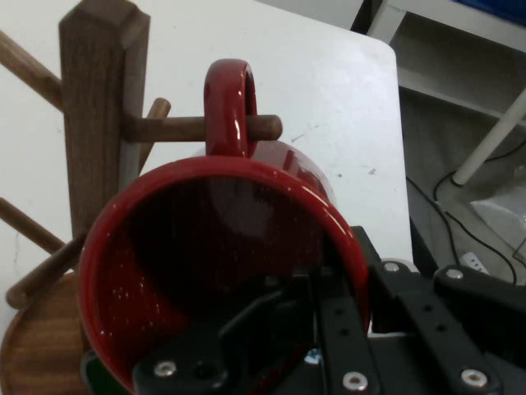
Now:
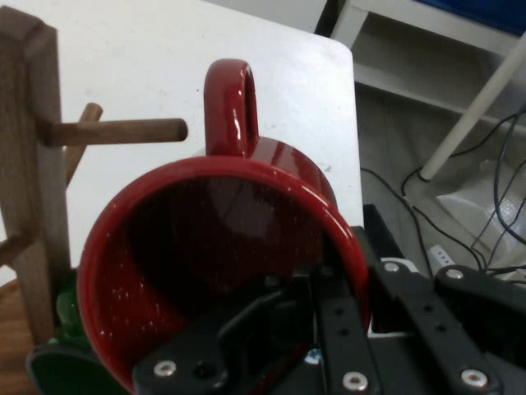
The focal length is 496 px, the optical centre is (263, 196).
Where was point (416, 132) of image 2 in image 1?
[449, 135]
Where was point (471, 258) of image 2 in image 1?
[504, 266]
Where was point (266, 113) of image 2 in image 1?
[309, 113]
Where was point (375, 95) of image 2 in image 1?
[408, 96]
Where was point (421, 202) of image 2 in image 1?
[453, 208]
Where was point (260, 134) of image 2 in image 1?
[303, 134]
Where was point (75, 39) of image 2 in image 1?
hidden
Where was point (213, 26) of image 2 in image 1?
[255, 24]
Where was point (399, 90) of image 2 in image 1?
[434, 92]
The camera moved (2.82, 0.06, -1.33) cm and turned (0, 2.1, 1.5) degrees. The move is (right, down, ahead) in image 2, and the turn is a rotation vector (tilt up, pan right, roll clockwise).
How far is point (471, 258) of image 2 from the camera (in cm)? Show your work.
Match in image 1: (504, 266)
Lens distortion: small
With the camera's turn undone = (504, 266) rotated by (0, -2.1, -1.5) degrees = (484, 259)
Disparity in x = 484 - 471 = 13 px
Pixels from centre = 484 - 263 = 221 px
Depth = (focal length · move right - pixels from centre · move ahead) / disparity = (496 · 2.82 - 221 · (-1.33)) / 13 = (1398.72 - (-293.93)) / 13 = 1692.65 / 13 = 130.2 cm
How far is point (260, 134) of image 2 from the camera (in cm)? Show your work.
Match in image 1: (303, 134)
Lens distortion: small
With the camera's turn undone = (303, 134) rotated by (0, -2.1, -1.5) degrees = (283, 133)
Disparity in x = 283 - 260 = 23 px
Pixels from centre = 283 - 263 = 20 px
Depth = (focal length · move right - pixels from centre · move ahead) / disparity = (496 · 2.82 - 20 · (-1.33)) / 23 = (1398.72 - (-26.6)) / 23 = 1425.32 / 23 = 62.0 cm
